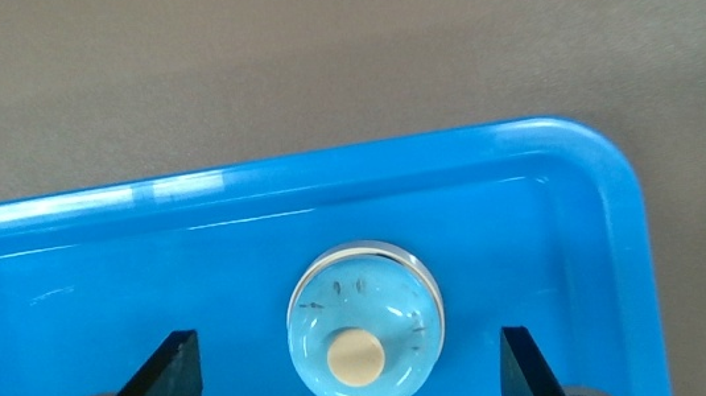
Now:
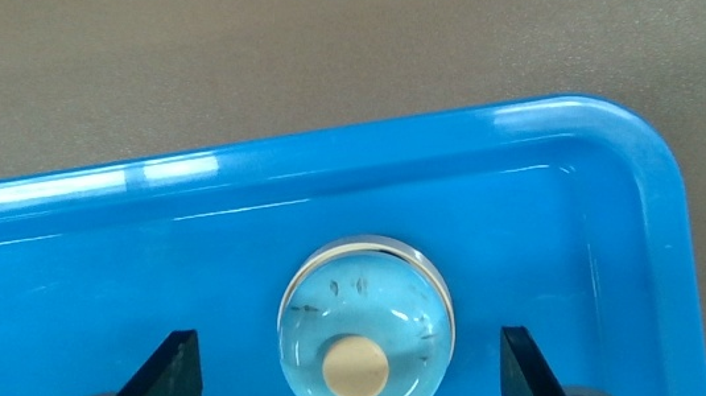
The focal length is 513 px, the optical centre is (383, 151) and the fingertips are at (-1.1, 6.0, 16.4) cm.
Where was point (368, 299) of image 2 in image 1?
[366, 297]
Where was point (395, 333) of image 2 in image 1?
[390, 326]
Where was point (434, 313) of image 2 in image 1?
[425, 309]
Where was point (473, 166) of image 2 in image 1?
[460, 178]
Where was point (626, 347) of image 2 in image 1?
[596, 337]
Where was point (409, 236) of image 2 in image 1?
[405, 241]
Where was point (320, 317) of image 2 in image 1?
[324, 313]
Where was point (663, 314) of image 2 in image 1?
[624, 308]
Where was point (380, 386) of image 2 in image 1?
[377, 372]
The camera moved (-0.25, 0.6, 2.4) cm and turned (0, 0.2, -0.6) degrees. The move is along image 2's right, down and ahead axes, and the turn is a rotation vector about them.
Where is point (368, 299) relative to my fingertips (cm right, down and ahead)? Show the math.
Match in image 1: (366, 297)
Lens distortion: small
With the camera's turn undone = (366, 297) rotated by (0, -0.2, 0.6) degrees = (363, 297)
Disparity in x = 363 - 368 = -5 px, too small to triangulate
Depth ≈ 16.4 cm
Right of the camera = (x - centre x) × depth / focal length = (368 - 383) × 16.4 / 513 = -0.5 cm
Down from the camera = (y - centre y) × depth / focal length = (299 - 151) × 16.4 / 513 = 4.7 cm
From the fingertips = (right, down, depth) - fingertips = (-0.5, 4.7, 16.4) - (-1.1, 6.0, 16.4) = (0.6, -1.3, 0.0) cm
Would the fingertips close on that exact spot? maybe
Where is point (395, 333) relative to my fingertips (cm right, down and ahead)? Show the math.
Match in image 1: (390, 326)
Lens distortion: small
With the camera's turn undone = (390, 326) rotated by (0, -0.2, 0.6) degrees = (386, 326)
Disparity in x = 386 - 395 = -9 px, too small to triangulate
Depth ≈ 16.1 cm
Right of the camera = (x - centre x) × depth / focal length = (395 - 383) × 16.1 / 513 = 0.4 cm
Down from the camera = (y - centre y) × depth / focal length = (333 - 151) × 16.1 / 513 = 5.7 cm
From the fingertips = (right, down, depth) - fingertips = (0.4, 5.7, 16.1) - (-1.1, 6.0, 16.4) = (1.5, -0.3, -0.3) cm
Would the fingertips close on that exact spot? yes
